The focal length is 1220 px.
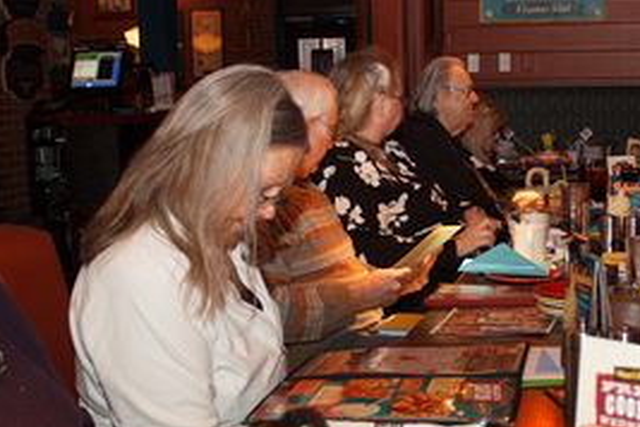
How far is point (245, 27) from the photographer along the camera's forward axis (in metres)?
14.2

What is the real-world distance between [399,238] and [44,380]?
89.5 inches

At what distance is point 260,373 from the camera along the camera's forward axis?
2401mm

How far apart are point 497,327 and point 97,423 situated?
0.91 metres

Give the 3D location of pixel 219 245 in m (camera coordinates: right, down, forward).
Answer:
(-0.18, 0.06, 2.29)

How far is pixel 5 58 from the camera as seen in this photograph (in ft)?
35.3

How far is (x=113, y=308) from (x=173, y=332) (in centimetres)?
11

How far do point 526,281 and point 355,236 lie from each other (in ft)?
2.44

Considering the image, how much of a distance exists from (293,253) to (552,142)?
5774 millimetres

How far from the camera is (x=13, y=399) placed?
1825 millimetres

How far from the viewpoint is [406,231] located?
13.8 ft

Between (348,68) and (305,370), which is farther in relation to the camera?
(348,68)

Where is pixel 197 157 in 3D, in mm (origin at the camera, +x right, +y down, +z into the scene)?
(-224, -104, 2308)

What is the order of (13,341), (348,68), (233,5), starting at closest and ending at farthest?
(13,341), (348,68), (233,5)

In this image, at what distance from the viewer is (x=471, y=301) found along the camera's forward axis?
3204mm

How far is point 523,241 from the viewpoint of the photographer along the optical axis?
12.1 feet

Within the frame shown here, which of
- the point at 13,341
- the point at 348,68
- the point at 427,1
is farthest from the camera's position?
the point at 427,1

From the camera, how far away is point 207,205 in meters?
2.28

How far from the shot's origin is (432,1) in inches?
345

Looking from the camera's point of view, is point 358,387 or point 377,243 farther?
point 377,243

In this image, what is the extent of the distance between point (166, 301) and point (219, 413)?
0.28 m

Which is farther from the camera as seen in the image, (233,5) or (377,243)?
(233,5)

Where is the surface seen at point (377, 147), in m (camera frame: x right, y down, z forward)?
(0.21, -0.24, 4.42)
